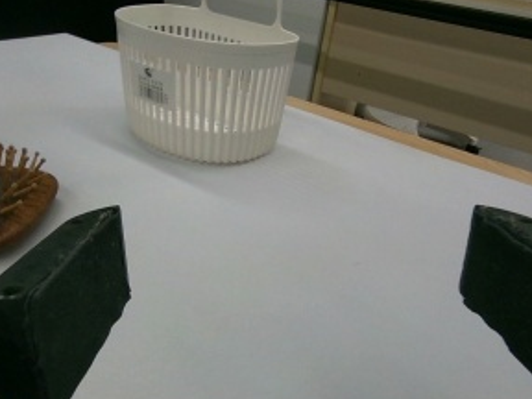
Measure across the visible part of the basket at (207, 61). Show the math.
Actual span ≈ 14.0 cm
Opposite edges: (124, 81), (293, 62)
Apparent span = √((293 − 124)² + (81 − 62)²) = 170 px
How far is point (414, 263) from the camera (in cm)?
26.1
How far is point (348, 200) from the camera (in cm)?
31.9
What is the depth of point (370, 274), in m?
0.247
